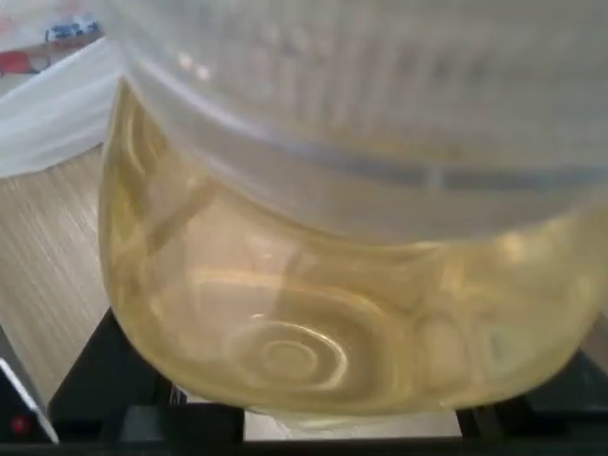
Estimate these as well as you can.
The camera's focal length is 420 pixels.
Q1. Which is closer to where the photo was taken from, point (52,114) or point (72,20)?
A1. Point (52,114).

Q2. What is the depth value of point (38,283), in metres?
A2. 0.341 m.

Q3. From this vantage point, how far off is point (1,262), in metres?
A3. 0.337 m.

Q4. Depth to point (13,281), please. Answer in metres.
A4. 0.334 m.

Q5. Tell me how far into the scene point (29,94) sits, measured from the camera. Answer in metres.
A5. 0.315 m.

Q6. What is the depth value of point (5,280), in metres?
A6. 0.332 m.

